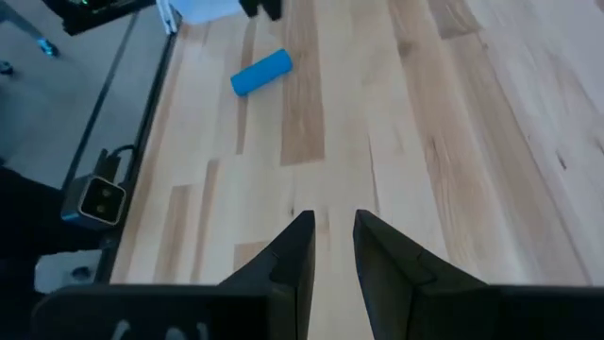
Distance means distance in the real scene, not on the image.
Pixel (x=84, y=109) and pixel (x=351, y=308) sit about 242.6cm from each other.
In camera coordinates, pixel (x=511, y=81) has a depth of 26.5cm.
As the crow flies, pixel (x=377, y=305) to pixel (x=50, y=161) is 241.1cm.
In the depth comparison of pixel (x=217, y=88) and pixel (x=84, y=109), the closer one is pixel (x=217, y=88).
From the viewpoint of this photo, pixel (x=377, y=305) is 8.6cm away.
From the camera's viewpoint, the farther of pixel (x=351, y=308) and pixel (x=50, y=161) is pixel (x=50, y=161).
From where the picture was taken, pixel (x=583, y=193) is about 21.0cm away.
